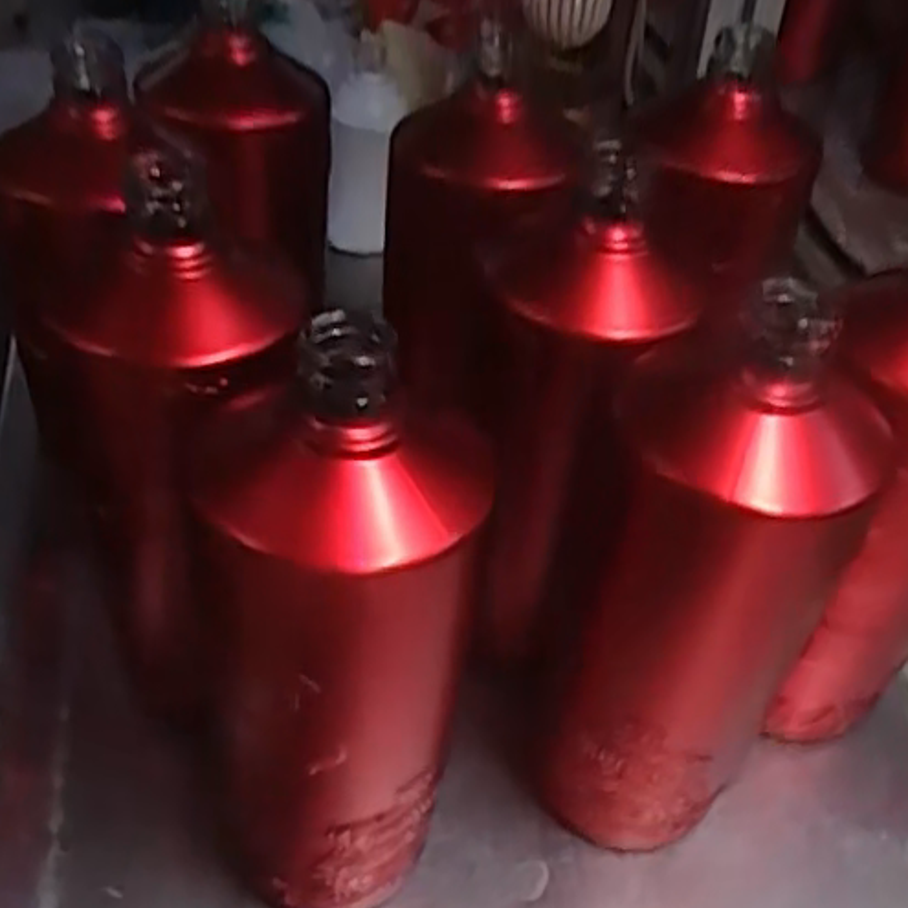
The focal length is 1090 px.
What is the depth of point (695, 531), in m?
0.325
